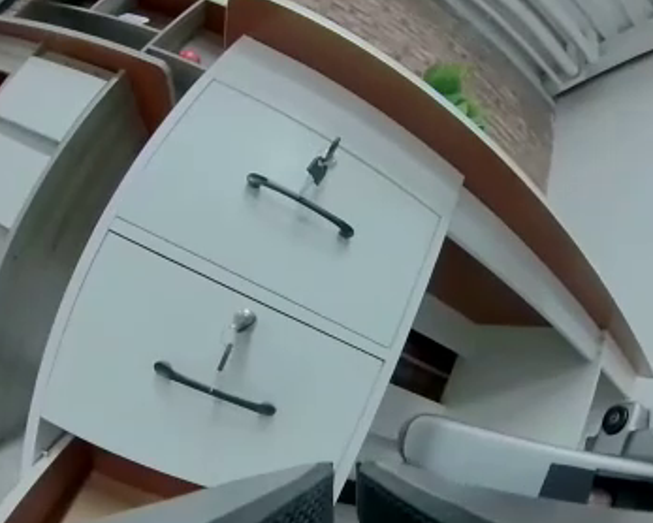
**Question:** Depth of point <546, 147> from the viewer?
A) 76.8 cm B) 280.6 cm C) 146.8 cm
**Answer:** C

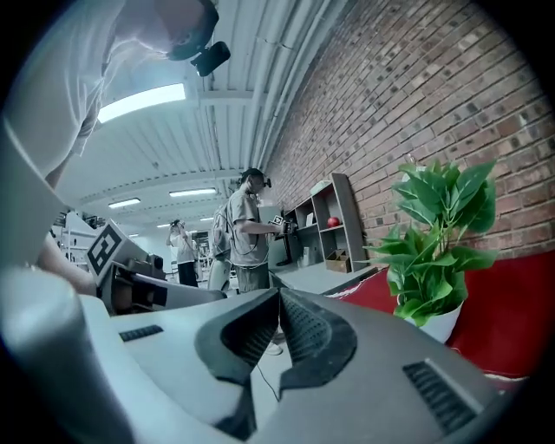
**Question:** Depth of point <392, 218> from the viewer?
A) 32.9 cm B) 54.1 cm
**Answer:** B

